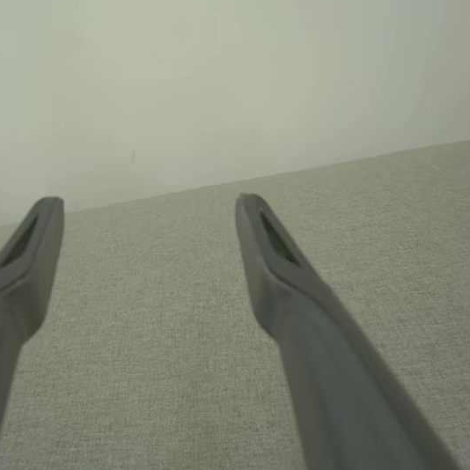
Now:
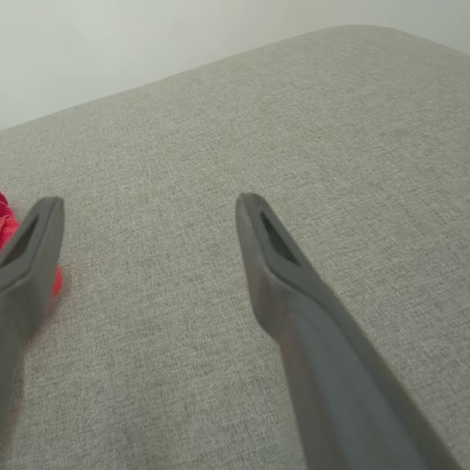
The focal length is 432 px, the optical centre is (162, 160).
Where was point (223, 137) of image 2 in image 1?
[420, 238]
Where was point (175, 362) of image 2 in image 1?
hidden
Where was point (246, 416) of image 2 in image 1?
out of view
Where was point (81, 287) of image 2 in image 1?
hidden
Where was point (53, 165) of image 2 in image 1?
hidden
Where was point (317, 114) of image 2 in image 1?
out of view
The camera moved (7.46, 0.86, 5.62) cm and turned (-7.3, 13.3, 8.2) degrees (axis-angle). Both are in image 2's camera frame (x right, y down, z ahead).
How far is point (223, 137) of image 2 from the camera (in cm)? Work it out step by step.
Same point in image 1: (420, 238)
Lens distortion: small
With the camera's turn undone = (420, 238) rotated by (7.3, -13.3, -8.2) degrees = (301, 150)
Shift in x = 301 − 223 = 78 px
Pixels from centre = 301 − 162 = 139 px
Depth = (focal length × move right − pixels from centre × move ahead) ÷ shift = (432 × 7.46 − 139 × 5.62) ÷ 78 = (3222.72 − 781.18) ÷ 78 = 2441.54 ÷ 78 = 31.3 cm
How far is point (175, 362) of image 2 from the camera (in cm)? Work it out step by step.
Same point in image 1: hidden, so can't triangulate
Estimated depth ≈ 17.7 cm
